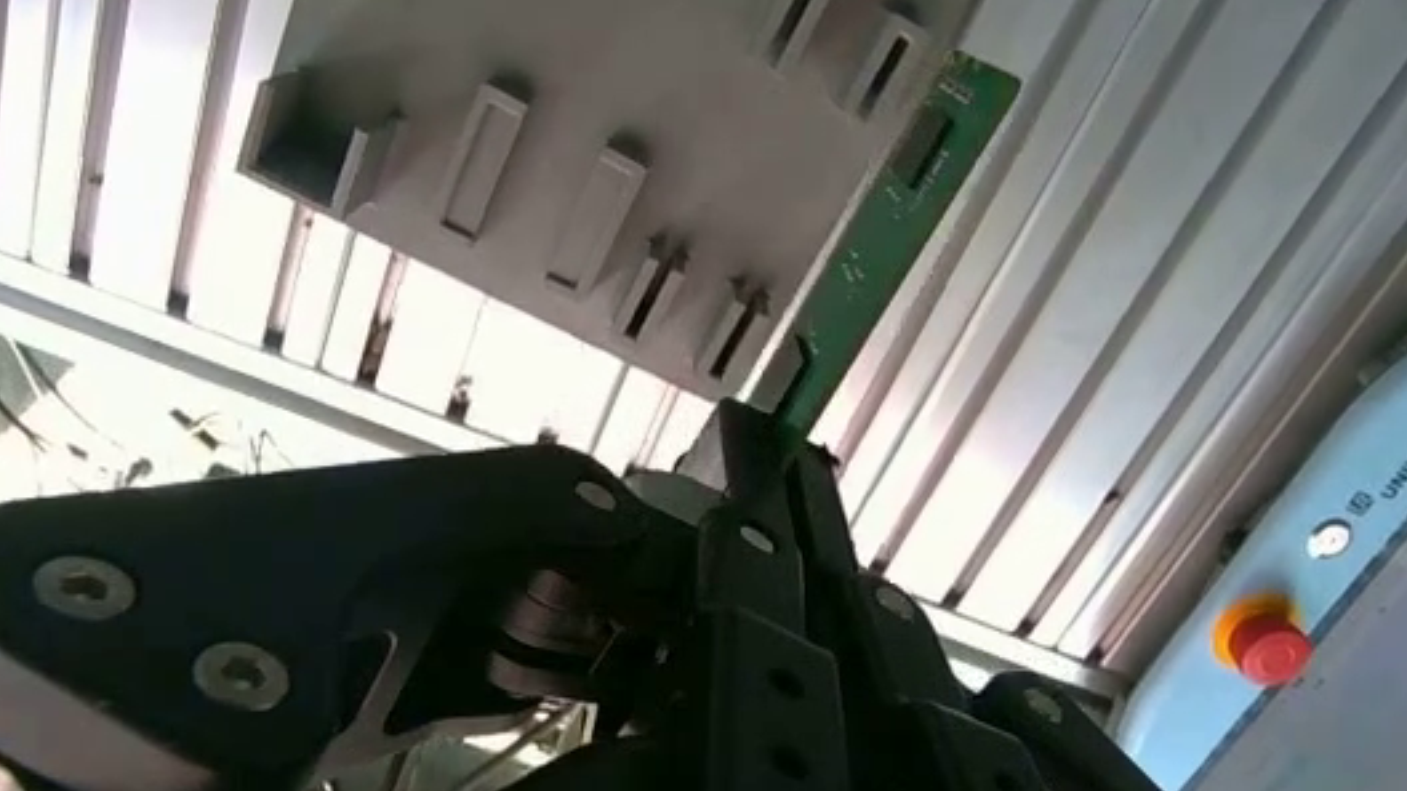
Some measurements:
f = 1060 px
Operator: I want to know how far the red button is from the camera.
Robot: Roughly 42.6 cm.
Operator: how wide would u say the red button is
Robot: Roughly 3.1 cm.
